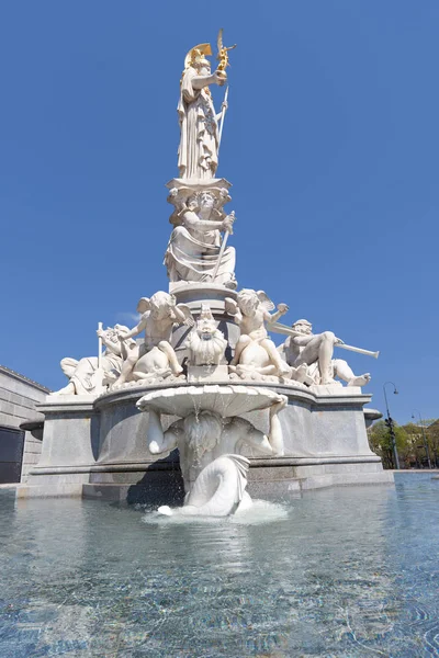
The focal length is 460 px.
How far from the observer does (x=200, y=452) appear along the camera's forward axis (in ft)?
17.0

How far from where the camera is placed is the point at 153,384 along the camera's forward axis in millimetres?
7359

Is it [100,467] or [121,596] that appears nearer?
[121,596]

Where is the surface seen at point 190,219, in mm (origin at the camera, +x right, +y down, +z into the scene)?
(-803, -3014, 12633)

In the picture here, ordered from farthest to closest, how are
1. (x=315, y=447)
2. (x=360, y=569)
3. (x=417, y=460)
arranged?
(x=417, y=460) > (x=315, y=447) > (x=360, y=569)

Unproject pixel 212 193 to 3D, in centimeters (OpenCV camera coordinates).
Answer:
(-21, -390, 1319)

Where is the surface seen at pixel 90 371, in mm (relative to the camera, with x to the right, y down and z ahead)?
(-2830, 927, 10047)

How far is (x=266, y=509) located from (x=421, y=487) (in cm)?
479

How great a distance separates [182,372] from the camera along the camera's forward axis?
836 cm

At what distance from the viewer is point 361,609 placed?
200 centimetres

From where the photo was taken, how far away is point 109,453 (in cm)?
781

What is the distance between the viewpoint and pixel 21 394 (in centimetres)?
1953

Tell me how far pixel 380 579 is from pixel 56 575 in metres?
1.80

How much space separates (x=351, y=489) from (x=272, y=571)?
5.75 meters

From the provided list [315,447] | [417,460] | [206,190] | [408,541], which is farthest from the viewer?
[417,460]

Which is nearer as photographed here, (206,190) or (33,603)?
(33,603)

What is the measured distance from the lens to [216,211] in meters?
13.1

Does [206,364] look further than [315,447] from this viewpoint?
No

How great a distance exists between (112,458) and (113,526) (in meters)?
3.40

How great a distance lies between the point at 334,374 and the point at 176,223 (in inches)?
258

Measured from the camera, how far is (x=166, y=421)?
23.7 ft

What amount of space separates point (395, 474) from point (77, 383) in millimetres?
11342

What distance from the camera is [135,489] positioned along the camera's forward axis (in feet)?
21.8
